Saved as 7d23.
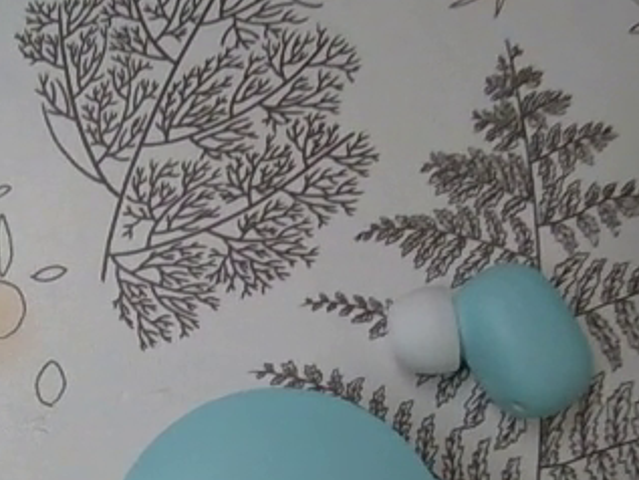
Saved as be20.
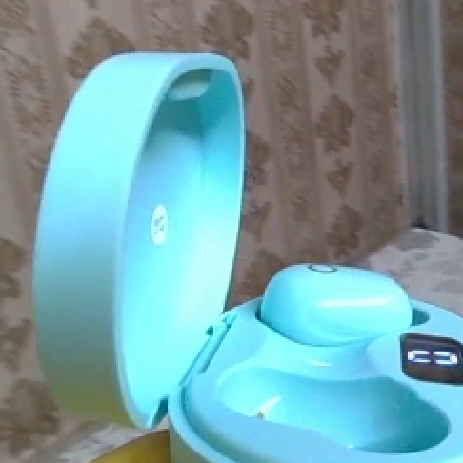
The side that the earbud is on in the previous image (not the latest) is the right.
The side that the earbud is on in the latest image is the right.
